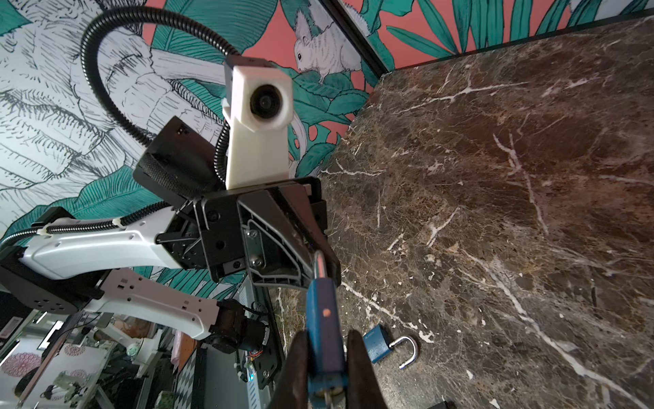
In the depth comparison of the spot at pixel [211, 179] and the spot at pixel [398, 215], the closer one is the spot at pixel [211, 179].
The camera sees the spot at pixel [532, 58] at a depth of 366 mm.
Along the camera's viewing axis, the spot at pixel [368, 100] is 728 mm out.
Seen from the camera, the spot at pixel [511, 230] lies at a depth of 281 mm.
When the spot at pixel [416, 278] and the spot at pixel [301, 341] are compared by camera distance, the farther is the spot at pixel [416, 278].
